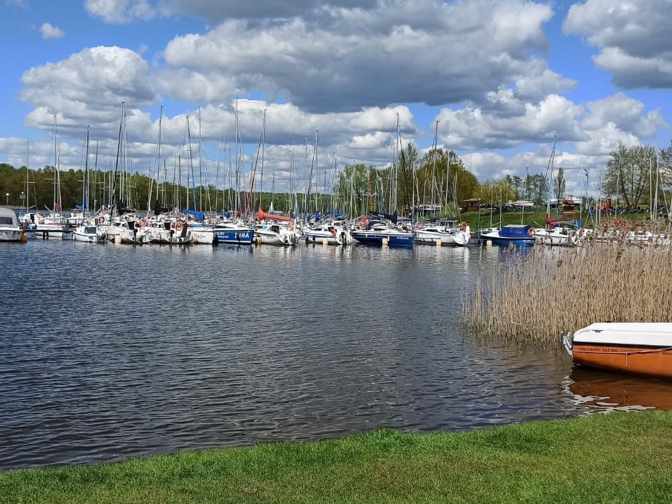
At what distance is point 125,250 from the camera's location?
7005 centimetres

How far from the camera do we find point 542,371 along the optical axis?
2149 centimetres

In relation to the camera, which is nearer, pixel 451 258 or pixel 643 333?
pixel 643 333

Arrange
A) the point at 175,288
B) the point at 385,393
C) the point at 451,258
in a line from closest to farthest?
the point at 385,393 → the point at 175,288 → the point at 451,258

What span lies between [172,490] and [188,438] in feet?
17.5

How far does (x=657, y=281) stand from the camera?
76.9 ft

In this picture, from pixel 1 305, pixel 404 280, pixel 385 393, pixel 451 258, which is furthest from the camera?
pixel 451 258

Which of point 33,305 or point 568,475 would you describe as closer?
point 568,475

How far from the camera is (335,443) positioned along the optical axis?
38.6ft

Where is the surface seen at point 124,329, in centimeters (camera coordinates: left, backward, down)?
(712, -2710, 260)

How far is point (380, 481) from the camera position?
9.69 m

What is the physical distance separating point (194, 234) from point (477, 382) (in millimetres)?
60261

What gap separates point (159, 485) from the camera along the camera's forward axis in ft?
31.2

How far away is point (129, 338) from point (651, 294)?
15.4 meters

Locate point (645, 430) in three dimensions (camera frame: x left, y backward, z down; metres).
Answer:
(-4.65, -12.66, 2.70)

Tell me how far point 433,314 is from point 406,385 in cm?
1328

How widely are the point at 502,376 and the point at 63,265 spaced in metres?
38.7

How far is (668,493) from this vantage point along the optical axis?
9027 mm

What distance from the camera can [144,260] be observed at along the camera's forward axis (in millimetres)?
60079

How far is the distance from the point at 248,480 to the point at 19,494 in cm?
263

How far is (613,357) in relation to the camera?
20488 millimetres

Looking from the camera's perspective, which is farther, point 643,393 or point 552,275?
point 552,275

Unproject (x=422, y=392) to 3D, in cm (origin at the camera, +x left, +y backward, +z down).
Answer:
(-198, -1896, 323)
